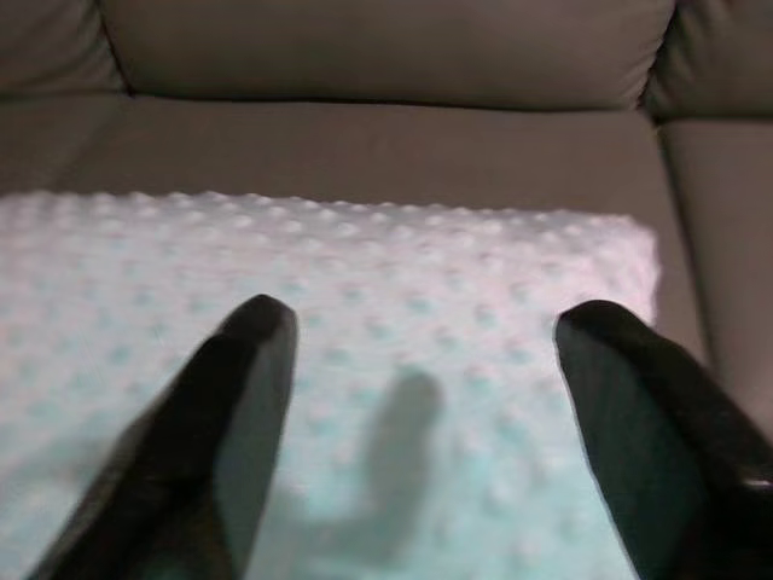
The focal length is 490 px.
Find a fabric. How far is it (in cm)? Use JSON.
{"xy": [548, 54], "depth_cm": 41.1}
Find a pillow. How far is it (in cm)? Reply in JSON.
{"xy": [433, 459], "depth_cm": 14.4}
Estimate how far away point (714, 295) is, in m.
0.331
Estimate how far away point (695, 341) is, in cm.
32.0
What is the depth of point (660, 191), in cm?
37.9
